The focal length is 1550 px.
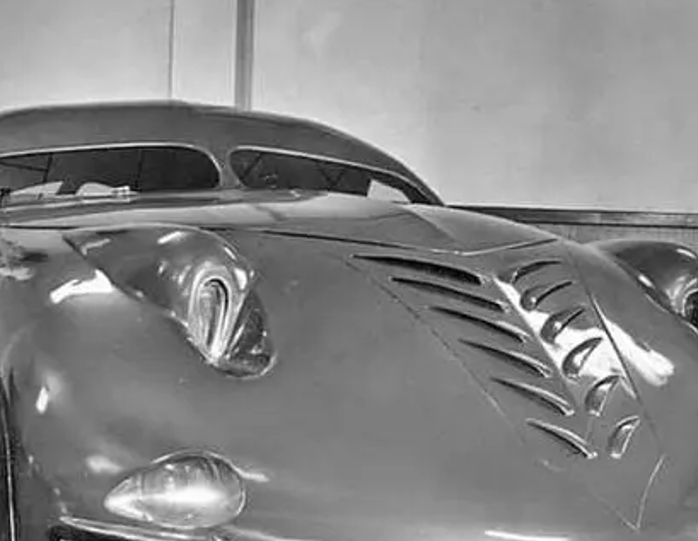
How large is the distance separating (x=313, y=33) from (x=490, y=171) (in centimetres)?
85

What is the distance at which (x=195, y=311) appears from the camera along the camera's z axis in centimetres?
233

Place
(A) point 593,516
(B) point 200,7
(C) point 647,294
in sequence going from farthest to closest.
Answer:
(B) point 200,7 > (C) point 647,294 > (A) point 593,516

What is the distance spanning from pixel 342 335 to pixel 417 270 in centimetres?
21

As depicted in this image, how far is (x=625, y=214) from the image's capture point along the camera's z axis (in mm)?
5826

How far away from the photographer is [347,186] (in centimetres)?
349

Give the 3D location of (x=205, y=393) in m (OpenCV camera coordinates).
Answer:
(-0.20, 0.17, 2.19)

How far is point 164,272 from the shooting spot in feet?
7.75

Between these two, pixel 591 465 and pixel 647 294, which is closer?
pixel 591 465

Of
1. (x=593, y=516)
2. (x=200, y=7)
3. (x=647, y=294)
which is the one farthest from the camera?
(x=200, y=7)

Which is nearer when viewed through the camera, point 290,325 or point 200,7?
point 290,325

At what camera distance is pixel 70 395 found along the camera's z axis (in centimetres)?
219

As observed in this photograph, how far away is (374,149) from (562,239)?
90 centimetres

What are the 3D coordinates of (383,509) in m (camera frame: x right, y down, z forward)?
(0.05, 0.32, 2.08)

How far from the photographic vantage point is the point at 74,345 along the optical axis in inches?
88.6

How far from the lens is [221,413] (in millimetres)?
2164

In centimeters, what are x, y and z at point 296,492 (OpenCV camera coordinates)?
(-7, 30, 209)

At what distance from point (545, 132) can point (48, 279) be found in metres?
3.72

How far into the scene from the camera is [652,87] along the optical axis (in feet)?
19.1

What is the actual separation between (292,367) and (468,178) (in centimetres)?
371

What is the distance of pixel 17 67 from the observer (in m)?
5.86

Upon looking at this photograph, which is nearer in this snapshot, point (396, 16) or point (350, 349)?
point (350, 349)

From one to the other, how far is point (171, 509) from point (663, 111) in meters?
4.13
